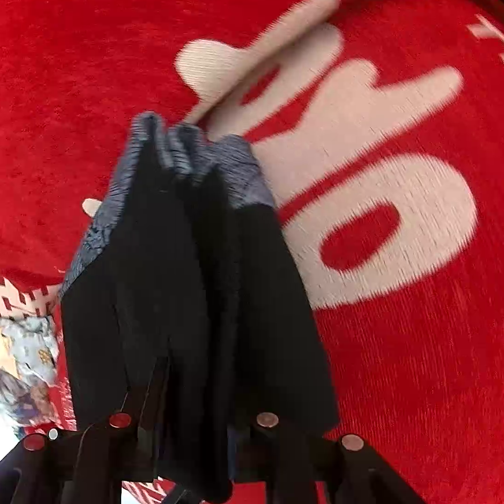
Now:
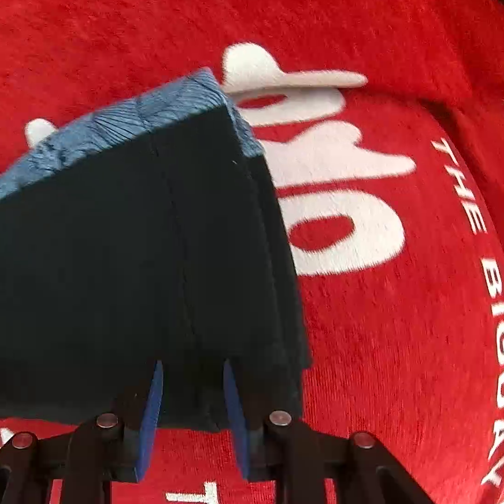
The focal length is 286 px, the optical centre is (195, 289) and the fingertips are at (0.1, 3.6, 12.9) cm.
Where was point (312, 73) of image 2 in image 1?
[274, 28]
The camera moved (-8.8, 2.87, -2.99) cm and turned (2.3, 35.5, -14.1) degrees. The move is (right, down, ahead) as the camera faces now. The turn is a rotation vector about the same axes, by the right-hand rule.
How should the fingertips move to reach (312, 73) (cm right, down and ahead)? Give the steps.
Match in image 1: (274, 28)
Lens distortion: large, but it has little effect on this depth
With the camera's turn undone = (274, 28) rotated by (-2.3, -35.5, 14.1) degrees = (151, 61)
Shift in x = 151 - 312 = -161 px
Pixels from centre = 151 - 195 = -44 px
Depth = (focal length × move right - pixels from centre × move ahead) / shift = (286 × (-8.8) - (-44) × (-2.99)) / (-161) = (-2516.8 - 131.56) / (-161) = -2648.36 / (-161) = 16.4 cm
Right of the camera ≈ 9.3 cm
Down from the camera ≈ -17.2 cm
From the fingertips = (right, down, depth) - fingertips = (9.3, -17.2, 16.4) - (0.1, 3.6, 12.9) = (9.2, -20.8, 3.5) cm
Would the fingertips close on that exact spot? no
